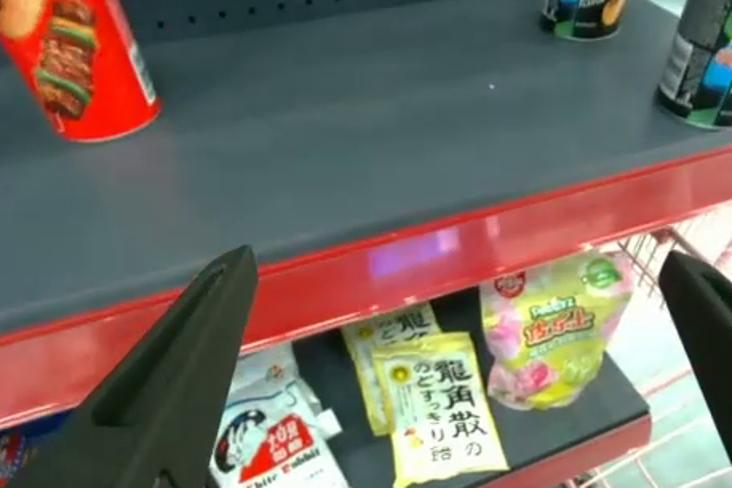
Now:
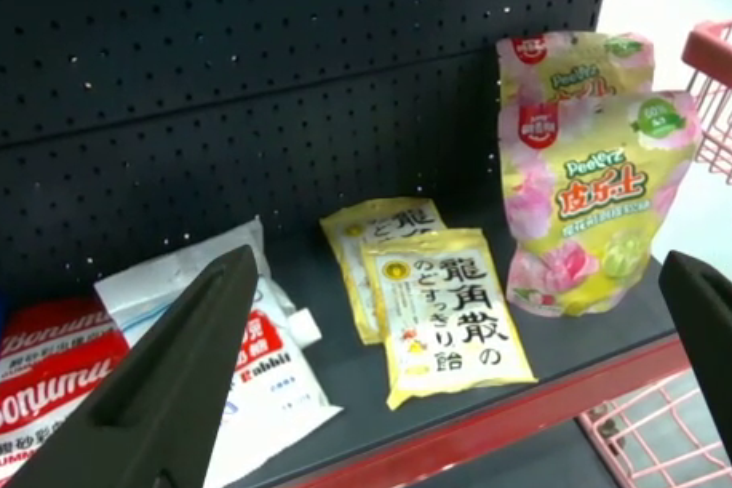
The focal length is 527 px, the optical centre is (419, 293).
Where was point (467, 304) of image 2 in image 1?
[456, 404]
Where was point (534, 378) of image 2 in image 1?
[507, 466]
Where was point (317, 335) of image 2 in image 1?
[338, 429]
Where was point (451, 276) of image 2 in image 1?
[443, 377]
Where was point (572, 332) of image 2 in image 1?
[539, 425]
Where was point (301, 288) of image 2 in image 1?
[325, 387]
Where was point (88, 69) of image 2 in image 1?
hidden
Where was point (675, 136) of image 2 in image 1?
[614, 287]
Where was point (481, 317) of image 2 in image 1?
[467, 415]
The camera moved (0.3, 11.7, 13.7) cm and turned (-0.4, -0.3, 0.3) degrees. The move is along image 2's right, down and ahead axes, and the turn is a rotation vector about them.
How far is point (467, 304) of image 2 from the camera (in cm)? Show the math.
Same point in image 1: (456, 404)
Lens distortion: small
Corrected for the turn = (456, 404) rotated by (0.4, 0.3, -0.3) degrees = (459, 400)
Parallax in y = 400 - 304 = 96 px
Pixels from centre = 400 - 293 = 107 px
Depth = (focal length * move down - pixels from centre * move ahead) / parallax = (527 * 11.7 - 107 * 13.7) / 96 = (6165.9 - 1465.9) / 96 = 4700 / 96 = 49.0 cm
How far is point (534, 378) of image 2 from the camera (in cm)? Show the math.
Same point in image 1: (507, 466)
Lens distortion: small
Corrected for the turn = (507, 466) rotated by (0.4, 0.3, -0.3) degrees = (511, 462)
Parallax in y = 462 - 378 = 84 px
Pixels from centre = 462 - 293 = 169 px
Depth = (focal length * move down - pixels from centre * move ahead) / parallax = (527 * 11.7 - 169 * 13.7) / 84 = (6165.9 - 2315.3) / 84 = 3850.6 / 84 = 45.8 cm
